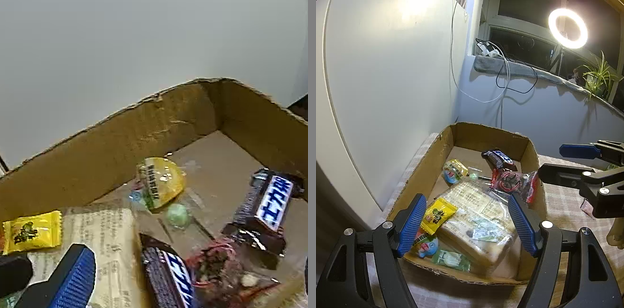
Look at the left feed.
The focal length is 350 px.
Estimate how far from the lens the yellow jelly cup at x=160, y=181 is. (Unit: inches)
10.1 in
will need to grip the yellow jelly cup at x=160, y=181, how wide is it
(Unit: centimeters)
3.5 cm
